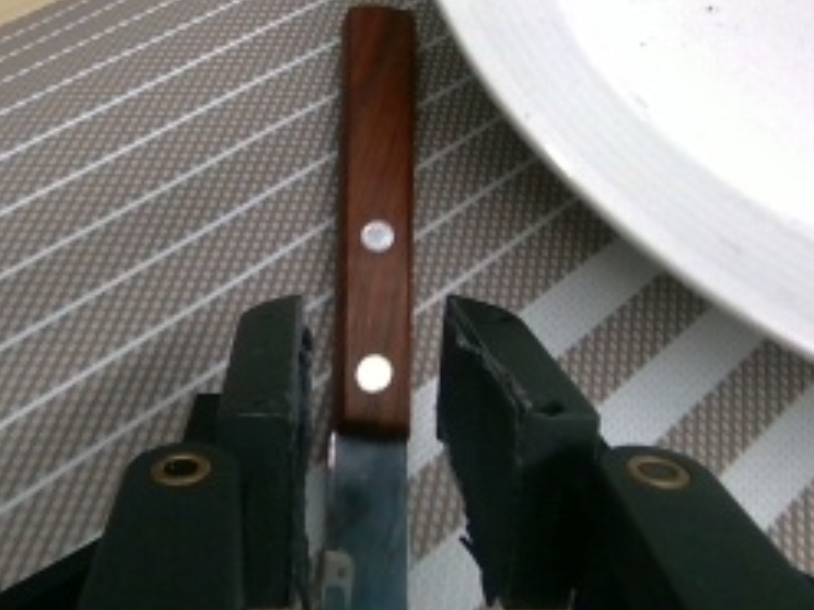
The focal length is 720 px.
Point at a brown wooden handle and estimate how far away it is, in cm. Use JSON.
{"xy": [375, 106], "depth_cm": 14.2}
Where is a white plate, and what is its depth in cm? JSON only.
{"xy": [743, 67], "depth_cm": 16.4}
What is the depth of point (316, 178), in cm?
14.8
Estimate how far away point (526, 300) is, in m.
0.140
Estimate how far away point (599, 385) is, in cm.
13.3
